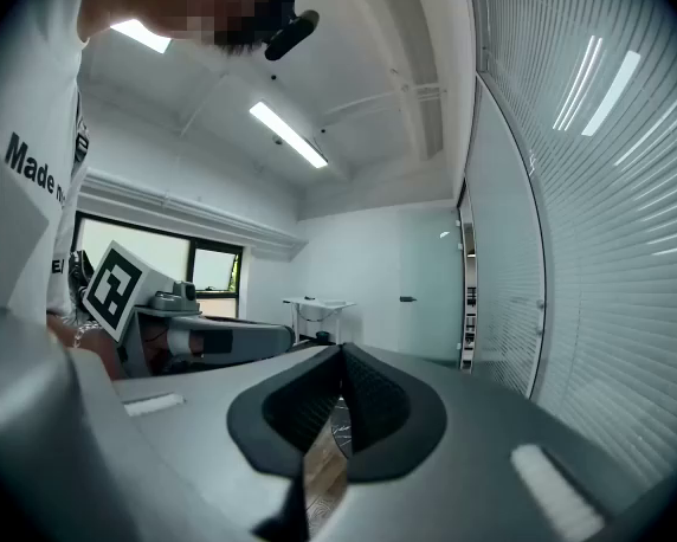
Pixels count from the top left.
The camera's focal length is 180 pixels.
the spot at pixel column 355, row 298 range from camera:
9.7ft
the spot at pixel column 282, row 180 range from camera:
10.8ft
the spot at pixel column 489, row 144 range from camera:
2.3ft
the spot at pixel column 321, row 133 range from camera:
7.4ft
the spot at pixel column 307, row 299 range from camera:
9.9ft
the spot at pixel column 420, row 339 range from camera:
7.6ft
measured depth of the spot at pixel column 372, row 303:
9.2ft
